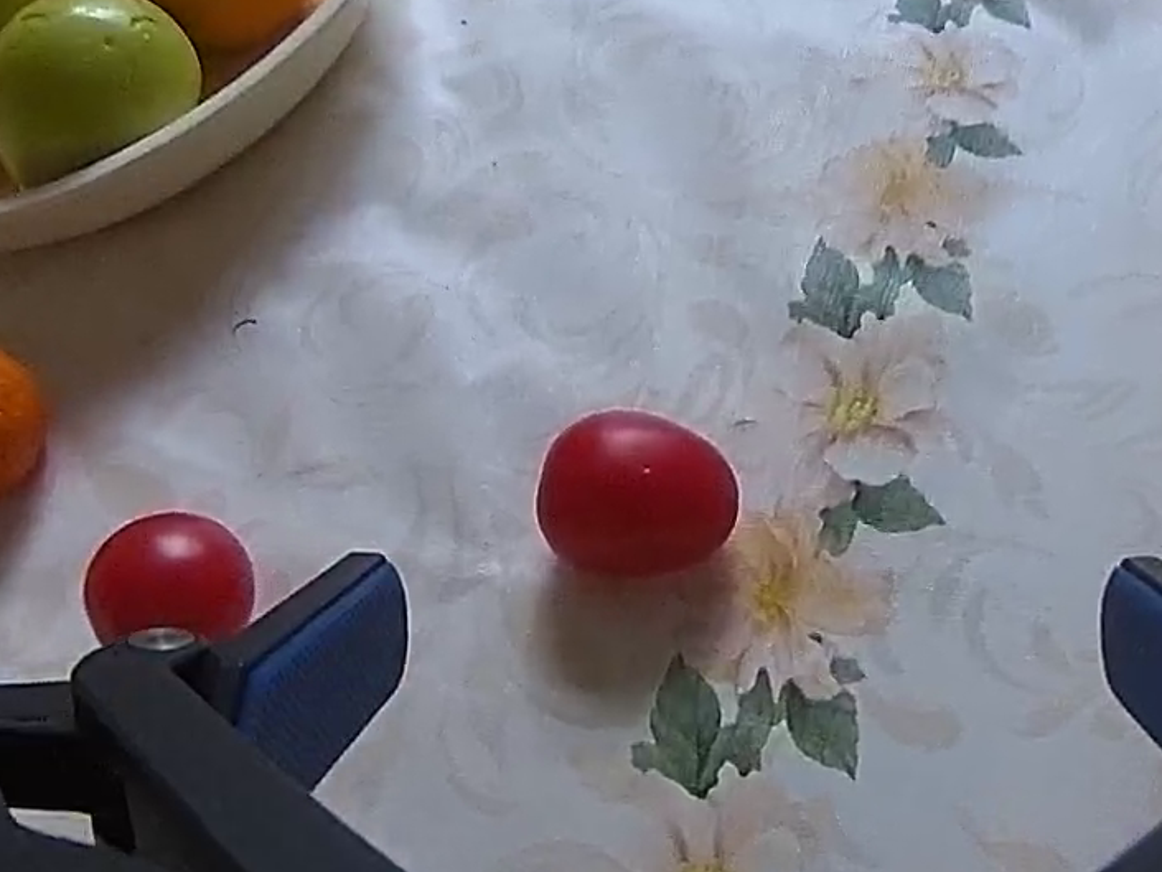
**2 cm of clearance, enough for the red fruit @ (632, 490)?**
no

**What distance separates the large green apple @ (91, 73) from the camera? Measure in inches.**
9.6 in

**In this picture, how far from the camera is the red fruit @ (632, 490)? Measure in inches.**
8.0 in

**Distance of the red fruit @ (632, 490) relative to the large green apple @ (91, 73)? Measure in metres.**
0.155 m

